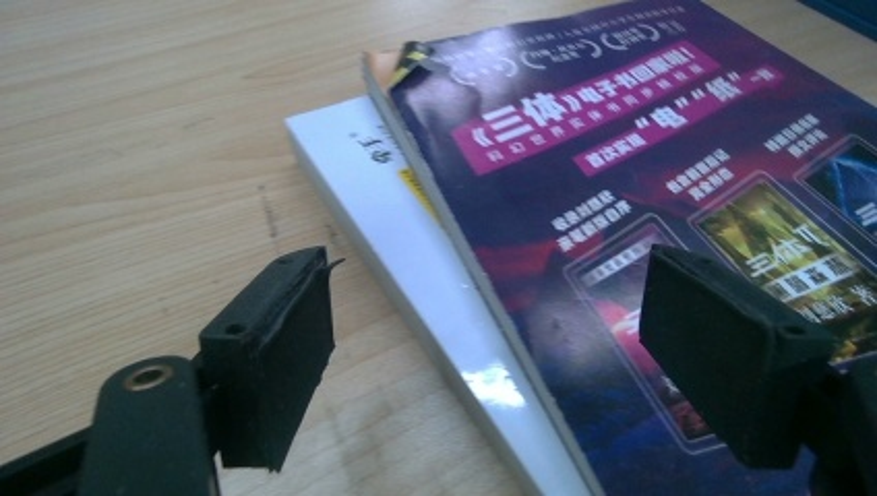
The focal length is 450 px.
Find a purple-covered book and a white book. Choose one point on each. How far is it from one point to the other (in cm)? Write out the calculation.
Purple-covered book: at (642, 176), depth ≈ 15.7 cm
White book: at (414, 257), depth ≈ 14.5 cm
Difference in the image plane ≈ 8.4 cm
Depth difference = 15.7 - 14.5 = 1.2 cm
Distance = √(difference in the image plane² + depth difference²) = √(8.4² + 1.2²) = 8.5 cm
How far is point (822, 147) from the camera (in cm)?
16.4
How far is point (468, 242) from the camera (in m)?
0.138
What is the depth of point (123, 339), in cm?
15.0
